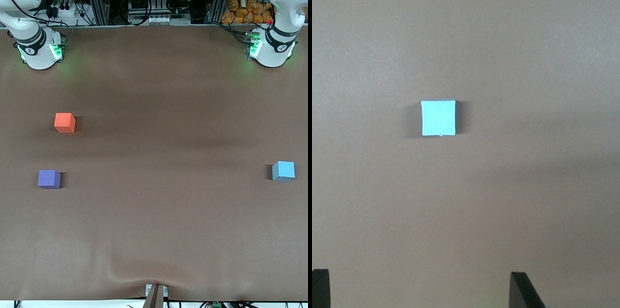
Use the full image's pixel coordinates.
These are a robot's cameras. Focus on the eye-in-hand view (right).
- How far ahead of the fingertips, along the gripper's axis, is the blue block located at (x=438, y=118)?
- 38.3 centimetres more.
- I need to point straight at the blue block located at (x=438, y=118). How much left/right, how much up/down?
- That's 0.9 centimetres right and 12.7 centimetres up.
